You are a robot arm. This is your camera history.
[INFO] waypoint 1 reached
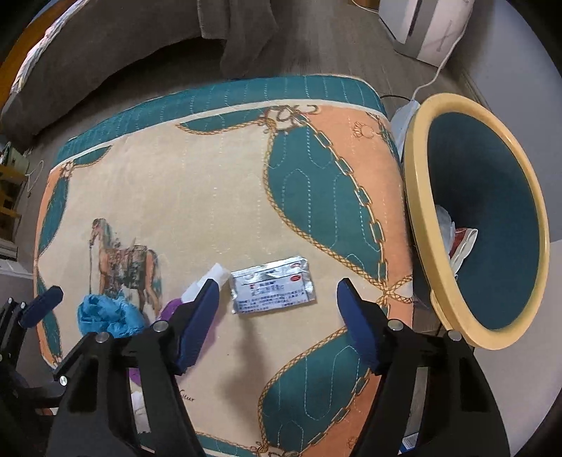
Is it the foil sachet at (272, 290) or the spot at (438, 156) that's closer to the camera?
The foil sachet at (272, 290).

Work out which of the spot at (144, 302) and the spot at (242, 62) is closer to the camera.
The spot at (144, 302).

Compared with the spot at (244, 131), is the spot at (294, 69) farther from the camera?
Yes.

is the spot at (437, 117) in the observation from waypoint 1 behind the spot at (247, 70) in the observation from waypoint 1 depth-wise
No.

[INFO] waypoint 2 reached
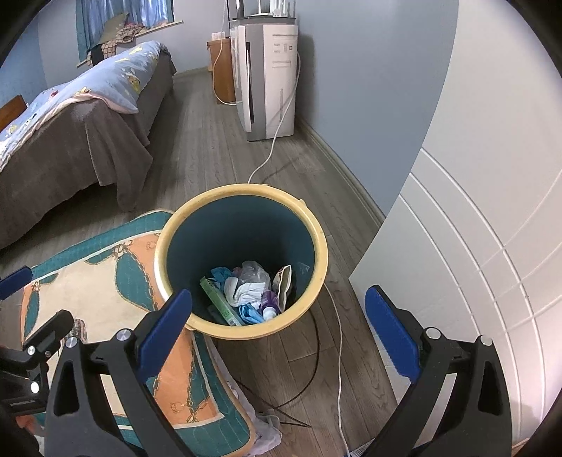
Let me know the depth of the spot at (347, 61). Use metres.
Around 0.494 m.

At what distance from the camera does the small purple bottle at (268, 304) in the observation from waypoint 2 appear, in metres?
Around 0.402 m.

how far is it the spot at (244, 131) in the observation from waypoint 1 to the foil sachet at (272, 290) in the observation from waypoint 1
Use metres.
Around 0.132 m.

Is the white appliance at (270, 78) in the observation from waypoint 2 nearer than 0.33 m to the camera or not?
No.

